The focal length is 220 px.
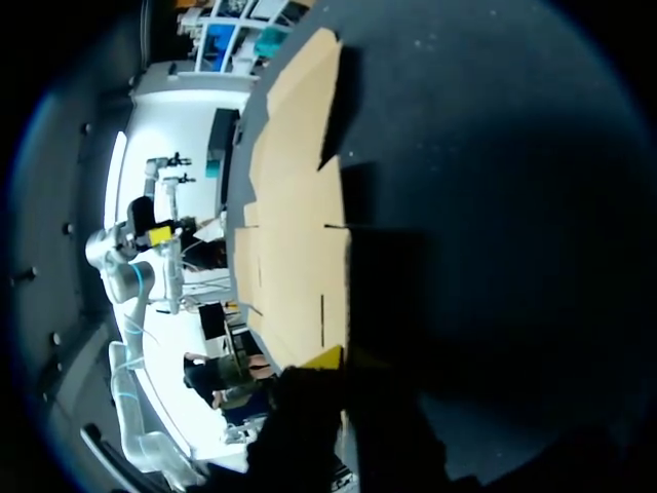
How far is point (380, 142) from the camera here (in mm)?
101

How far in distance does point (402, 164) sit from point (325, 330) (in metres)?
0.115

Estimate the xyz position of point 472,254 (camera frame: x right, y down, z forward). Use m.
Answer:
(0.048, -0.004, 0.069)

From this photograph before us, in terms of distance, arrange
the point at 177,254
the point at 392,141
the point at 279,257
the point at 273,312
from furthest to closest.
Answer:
the point at 177,254, the point at 273,312, the point at 279,257, the point at 392,141

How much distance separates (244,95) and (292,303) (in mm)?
3681

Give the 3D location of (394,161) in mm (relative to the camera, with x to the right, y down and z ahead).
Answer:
(25, -50, 95)

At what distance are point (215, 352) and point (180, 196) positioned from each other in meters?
2.408

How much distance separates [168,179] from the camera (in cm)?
146.2

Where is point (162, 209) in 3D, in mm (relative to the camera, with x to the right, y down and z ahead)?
(-2252, -683, 1908)

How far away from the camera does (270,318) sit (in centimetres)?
26.2

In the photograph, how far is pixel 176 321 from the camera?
2.341 meters

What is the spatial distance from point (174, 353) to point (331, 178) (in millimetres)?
3576

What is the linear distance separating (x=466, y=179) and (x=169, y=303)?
1860 mm

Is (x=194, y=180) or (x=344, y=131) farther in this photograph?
(x=194, y=180)

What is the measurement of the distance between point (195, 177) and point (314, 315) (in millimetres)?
3338

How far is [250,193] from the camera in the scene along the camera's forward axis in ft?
1.167

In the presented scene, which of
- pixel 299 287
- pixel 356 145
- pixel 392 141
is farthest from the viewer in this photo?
pixel 299 287

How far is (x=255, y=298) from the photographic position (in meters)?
0.338

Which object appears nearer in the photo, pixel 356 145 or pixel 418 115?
pixel 418 115

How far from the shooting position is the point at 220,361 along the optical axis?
188.2cm

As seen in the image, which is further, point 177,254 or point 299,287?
point 177,254

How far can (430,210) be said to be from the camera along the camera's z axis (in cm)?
8.3

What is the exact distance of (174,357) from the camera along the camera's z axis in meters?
2.242
